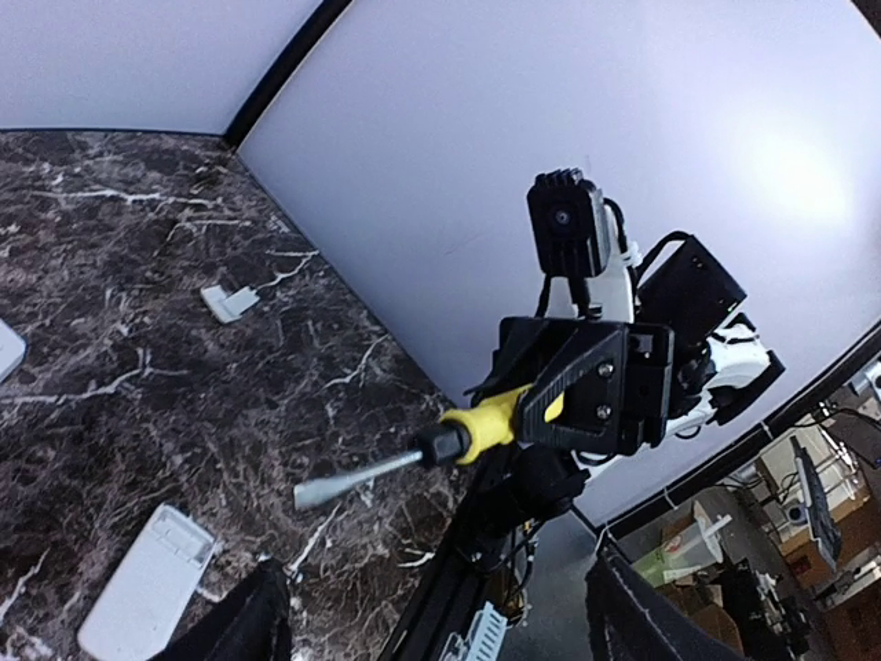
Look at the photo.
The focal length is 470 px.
<question>When the white remote control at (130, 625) is dragged toward the photo's centre, which side of it trails, right or left?</question>
<answer>left</answer>
<question>Which sideways error, right or left from the camera's view, does the white remote control have when the gripper is the reference?</question>
<answer>left</answer>
